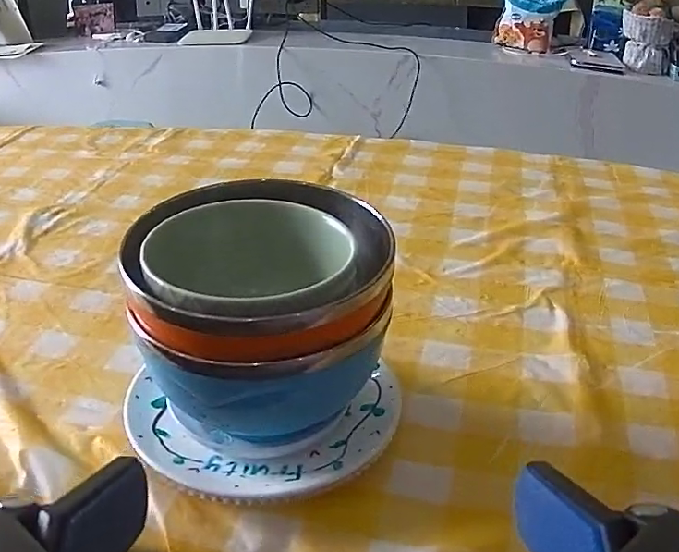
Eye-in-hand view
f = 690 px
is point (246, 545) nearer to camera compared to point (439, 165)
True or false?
true
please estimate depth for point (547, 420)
about 362 millimetres
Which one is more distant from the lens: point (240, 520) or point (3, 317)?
point (3, 317)
